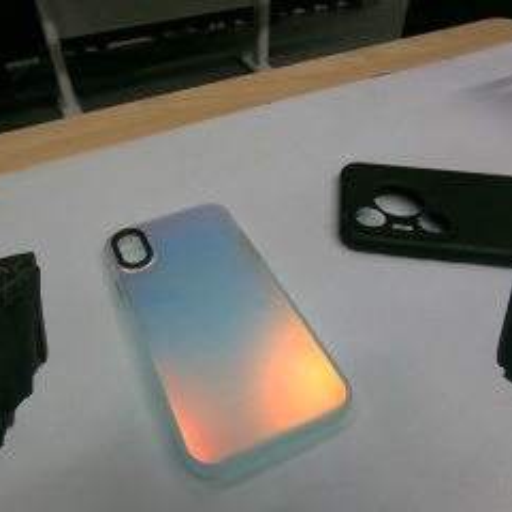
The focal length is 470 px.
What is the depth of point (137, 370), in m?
0.21
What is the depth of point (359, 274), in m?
0.25
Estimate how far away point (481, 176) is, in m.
0.29
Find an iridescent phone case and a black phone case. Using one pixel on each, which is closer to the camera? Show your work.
Iridescent phone case: at (229, 329), depth ~ 21.9 cm
Black phone case: at (489, 218), depth ~ 26.4 cm
Compare the depths: 21.9 < 26.4
Answer: iridescent phone case
